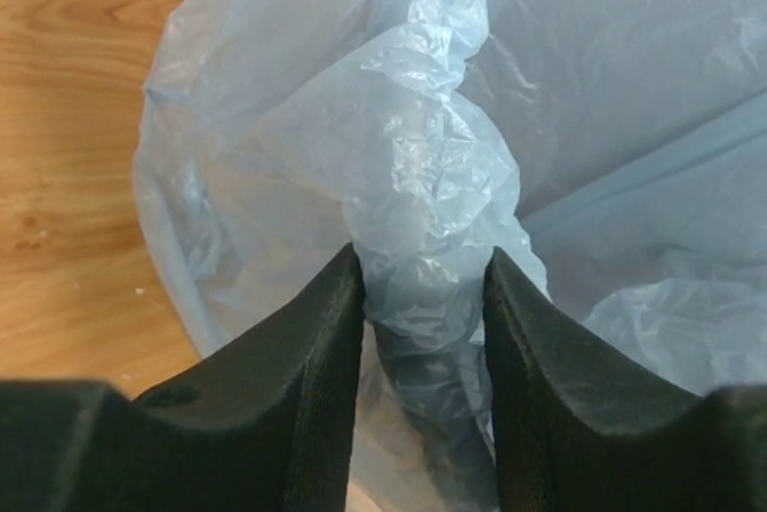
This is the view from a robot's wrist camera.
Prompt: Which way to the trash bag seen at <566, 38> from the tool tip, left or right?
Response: Right

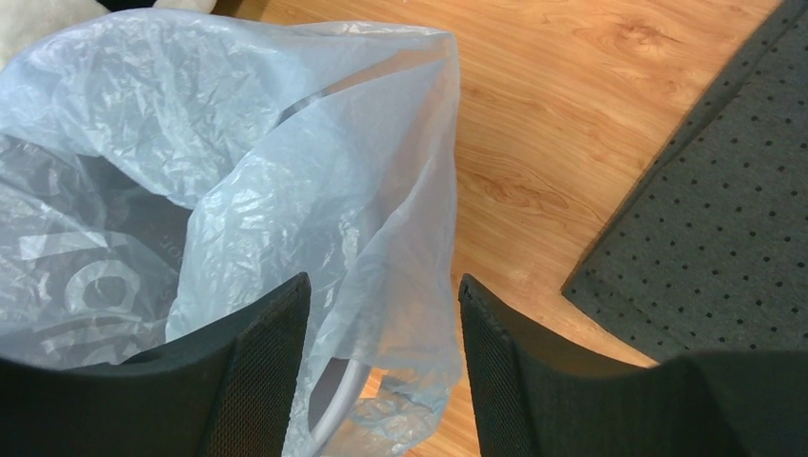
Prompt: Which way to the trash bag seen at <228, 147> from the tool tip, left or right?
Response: Left

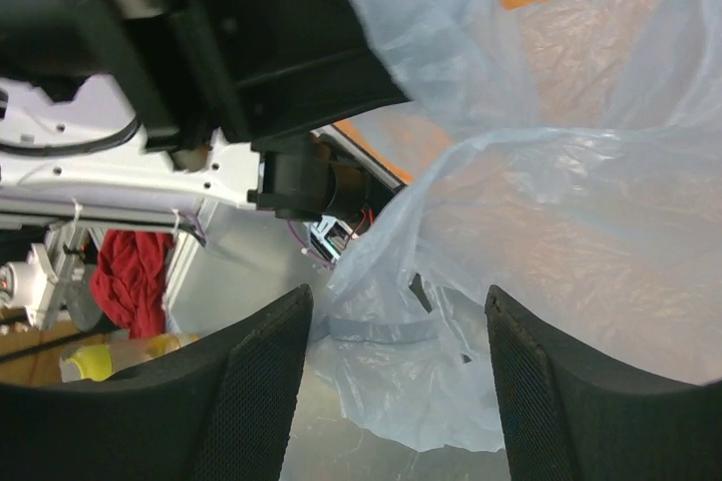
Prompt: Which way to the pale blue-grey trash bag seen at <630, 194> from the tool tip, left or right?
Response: Right

